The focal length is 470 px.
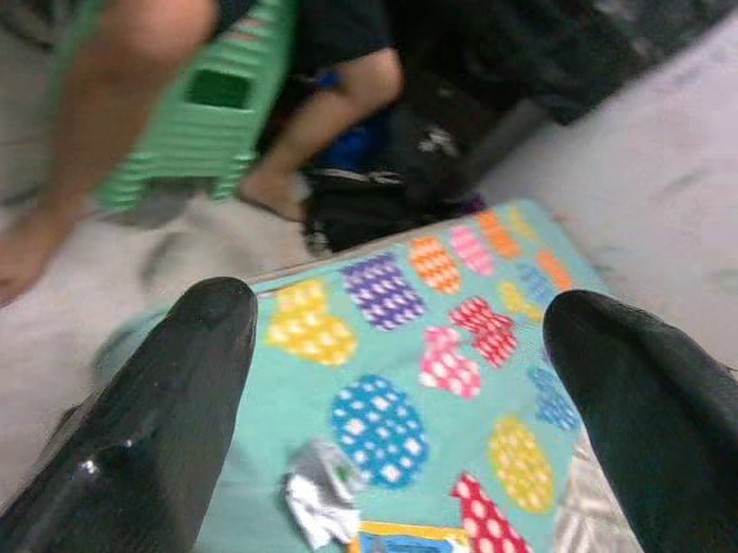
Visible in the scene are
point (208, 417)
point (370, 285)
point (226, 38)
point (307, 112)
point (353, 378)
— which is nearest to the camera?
point (208, 417)

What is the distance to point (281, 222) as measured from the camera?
1.272 metres

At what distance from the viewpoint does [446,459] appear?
0.558 meters

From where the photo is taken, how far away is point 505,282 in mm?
973

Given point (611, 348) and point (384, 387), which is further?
point (384, 387)

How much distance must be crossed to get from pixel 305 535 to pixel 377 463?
0.118 metres

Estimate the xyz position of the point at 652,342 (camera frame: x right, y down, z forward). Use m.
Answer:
(0.044, 0.010, 0.073)

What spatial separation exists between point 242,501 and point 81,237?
0.720 m

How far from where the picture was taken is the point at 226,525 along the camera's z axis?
0.386 meters

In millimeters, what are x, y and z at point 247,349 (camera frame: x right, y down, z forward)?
(-25, 15, 96)

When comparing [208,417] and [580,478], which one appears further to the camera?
[580,478]

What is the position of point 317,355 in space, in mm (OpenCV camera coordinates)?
(-62, 89, 531)

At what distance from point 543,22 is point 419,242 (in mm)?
645

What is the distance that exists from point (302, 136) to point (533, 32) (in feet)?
1.915

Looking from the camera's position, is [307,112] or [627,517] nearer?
[627,517]

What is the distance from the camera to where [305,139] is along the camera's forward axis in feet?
3.573

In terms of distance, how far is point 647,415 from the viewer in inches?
2.76

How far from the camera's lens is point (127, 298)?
880 mm

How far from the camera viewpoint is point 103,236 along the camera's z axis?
91.6 cm

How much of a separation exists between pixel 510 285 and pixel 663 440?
944 millimetres

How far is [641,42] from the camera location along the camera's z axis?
1156 millimetres

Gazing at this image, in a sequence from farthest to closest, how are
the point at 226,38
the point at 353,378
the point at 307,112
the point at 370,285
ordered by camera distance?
the point at 307,112, the point at 226,38, the point at 370,285, the point at 353,378

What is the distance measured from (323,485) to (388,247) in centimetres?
42.4
